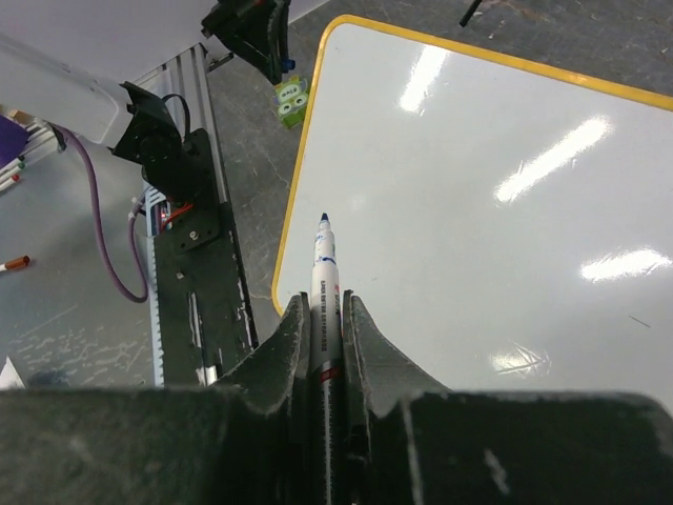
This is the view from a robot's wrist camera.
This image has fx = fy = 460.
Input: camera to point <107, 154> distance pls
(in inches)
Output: 29.2
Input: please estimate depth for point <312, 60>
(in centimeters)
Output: 64.8
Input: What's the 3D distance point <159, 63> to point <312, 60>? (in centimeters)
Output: 31.8
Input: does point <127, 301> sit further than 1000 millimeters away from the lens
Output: nope
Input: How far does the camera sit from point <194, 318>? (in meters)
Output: 0.527
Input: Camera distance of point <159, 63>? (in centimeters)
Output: 79.3
